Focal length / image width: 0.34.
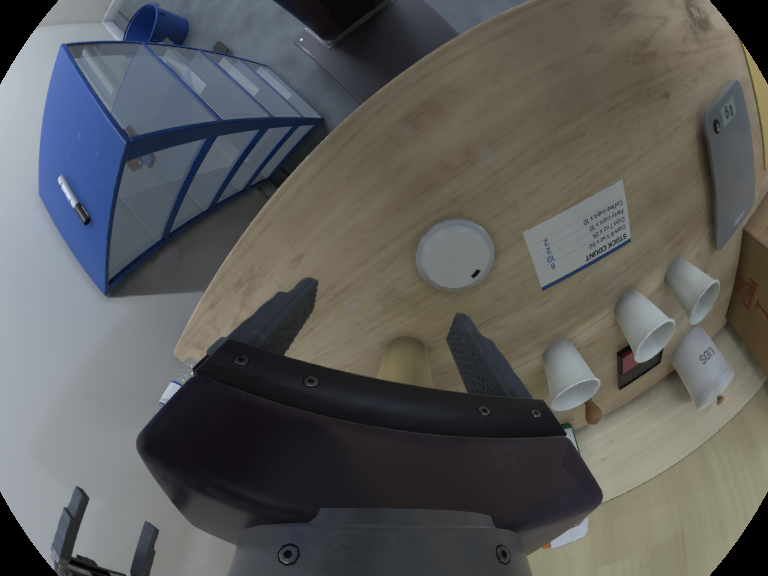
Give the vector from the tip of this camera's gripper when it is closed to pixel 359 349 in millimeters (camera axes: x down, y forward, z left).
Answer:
(59, 130, 31)

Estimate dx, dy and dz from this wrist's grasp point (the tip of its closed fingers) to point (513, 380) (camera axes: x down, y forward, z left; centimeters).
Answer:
(2.6, -7.8, -6.0)

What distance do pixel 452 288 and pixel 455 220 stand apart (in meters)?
0.069

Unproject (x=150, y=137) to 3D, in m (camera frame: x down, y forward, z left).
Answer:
(-0.198, 0.205, 0.308)

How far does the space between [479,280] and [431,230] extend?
0.230ft

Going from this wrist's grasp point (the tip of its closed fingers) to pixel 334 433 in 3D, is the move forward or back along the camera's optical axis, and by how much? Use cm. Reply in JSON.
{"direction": "back", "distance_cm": 13.6}

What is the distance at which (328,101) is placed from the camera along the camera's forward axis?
0.841m

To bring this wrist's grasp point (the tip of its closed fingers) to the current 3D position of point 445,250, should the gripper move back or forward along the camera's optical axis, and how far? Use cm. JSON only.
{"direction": "forward", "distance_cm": 3.5}

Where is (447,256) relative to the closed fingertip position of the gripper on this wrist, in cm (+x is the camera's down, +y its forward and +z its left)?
(-4.4, 3.8, -5.5)

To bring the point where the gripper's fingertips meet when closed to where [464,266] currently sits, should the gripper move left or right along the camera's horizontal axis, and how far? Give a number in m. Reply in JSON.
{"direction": "right", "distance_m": 0.072}

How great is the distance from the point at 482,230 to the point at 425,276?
6.8 cm

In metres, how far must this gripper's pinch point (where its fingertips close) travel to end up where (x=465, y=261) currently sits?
0.091

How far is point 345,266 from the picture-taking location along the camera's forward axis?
24.8 centimetres

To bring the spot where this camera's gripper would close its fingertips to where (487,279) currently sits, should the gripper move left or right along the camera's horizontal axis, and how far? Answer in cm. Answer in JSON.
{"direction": "right", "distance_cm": 10.1}

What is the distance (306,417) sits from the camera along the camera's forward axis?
0.169 ft

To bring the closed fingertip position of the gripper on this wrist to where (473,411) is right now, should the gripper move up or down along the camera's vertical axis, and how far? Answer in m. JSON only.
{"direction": "down", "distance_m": 0.019}

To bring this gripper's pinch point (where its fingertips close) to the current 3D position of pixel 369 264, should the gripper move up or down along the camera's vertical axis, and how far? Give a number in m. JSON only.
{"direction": "up", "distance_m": 0.039}

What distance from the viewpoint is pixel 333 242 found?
23.4 cm

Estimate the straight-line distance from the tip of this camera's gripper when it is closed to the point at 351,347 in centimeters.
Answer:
14.7

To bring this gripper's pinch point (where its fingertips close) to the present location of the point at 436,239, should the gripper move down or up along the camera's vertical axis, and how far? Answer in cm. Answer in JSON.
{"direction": "up", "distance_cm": 5.8}
